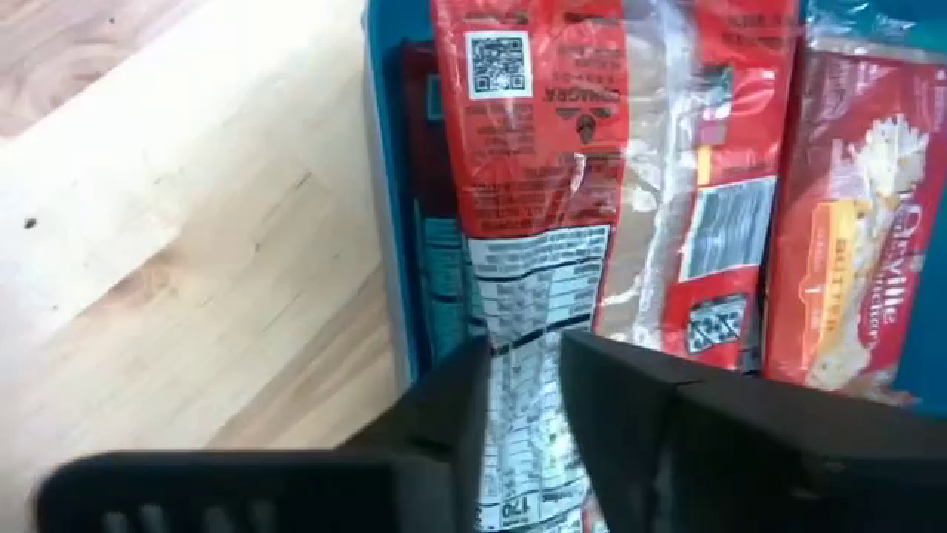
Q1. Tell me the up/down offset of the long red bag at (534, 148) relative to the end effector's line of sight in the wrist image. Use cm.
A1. 4 cm up

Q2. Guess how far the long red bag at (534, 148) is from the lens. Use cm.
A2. 12 cm

